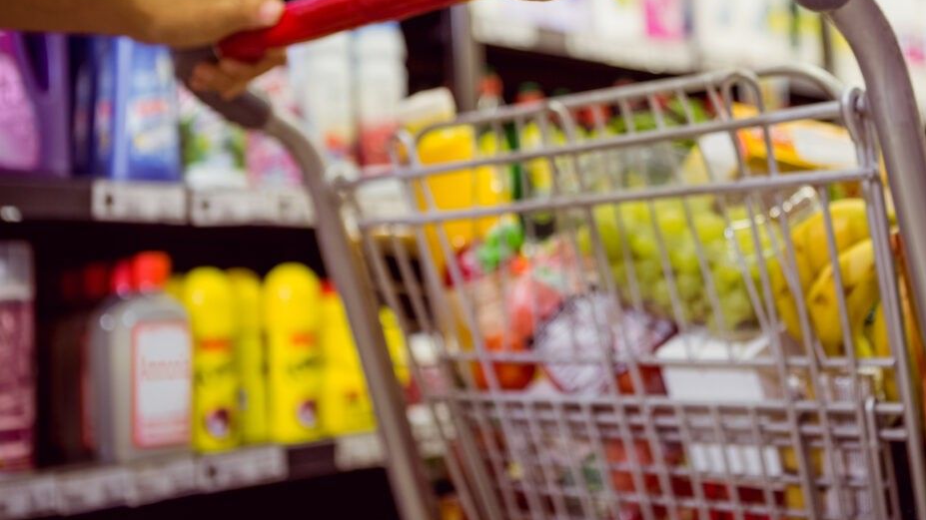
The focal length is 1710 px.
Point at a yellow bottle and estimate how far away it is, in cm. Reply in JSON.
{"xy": [211, 358], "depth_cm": 214.3}
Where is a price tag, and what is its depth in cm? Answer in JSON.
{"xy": [138, 202], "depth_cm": 207.4}
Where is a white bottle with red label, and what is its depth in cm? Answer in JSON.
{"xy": [139, 366], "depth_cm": 205.2}
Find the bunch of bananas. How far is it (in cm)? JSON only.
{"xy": [827, 277], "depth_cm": 148.4}
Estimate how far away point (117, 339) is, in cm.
206.3
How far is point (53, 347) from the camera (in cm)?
214.4
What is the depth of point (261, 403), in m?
2.198
